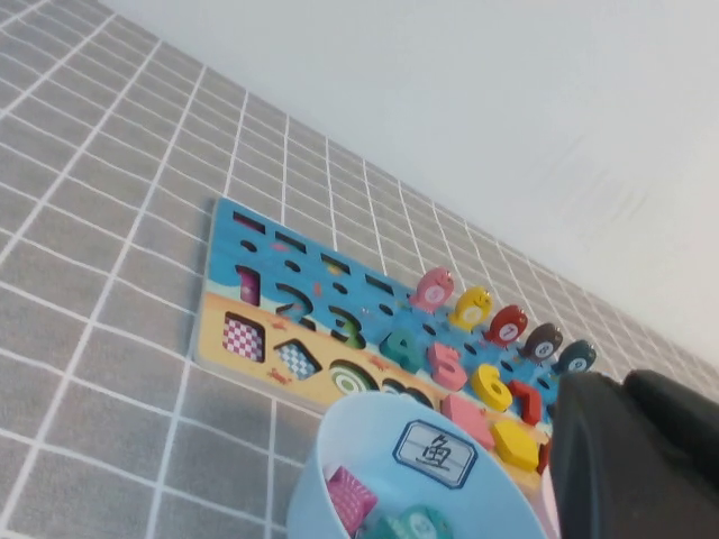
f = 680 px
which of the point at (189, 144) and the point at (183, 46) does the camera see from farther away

The point at (183, 46).

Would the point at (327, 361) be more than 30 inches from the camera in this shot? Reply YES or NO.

NO.

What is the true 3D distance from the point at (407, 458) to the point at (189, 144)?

About 12.7 inches.

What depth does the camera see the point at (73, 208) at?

About 15.1 inches.

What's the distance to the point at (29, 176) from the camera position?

About 15.1 inches.

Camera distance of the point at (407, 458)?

About 13.2 inches.

